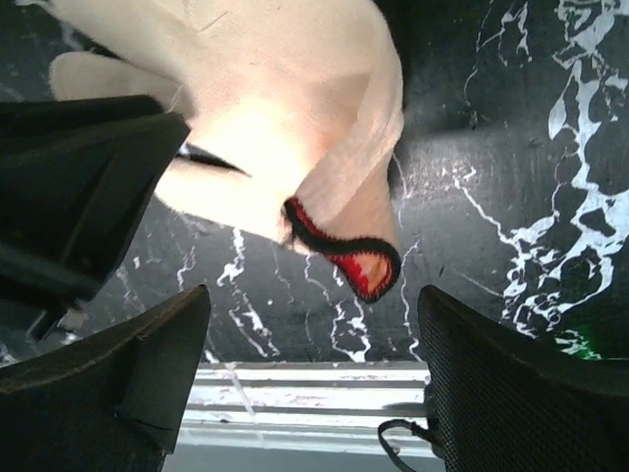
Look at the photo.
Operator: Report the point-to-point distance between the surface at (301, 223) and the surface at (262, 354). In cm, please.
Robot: roughly 16.2 cm
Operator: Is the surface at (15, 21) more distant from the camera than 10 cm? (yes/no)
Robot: Yes
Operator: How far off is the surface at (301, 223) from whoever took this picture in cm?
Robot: About 15.9 cm from the camera.
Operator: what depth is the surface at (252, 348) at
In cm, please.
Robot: That's 29.3 cm.
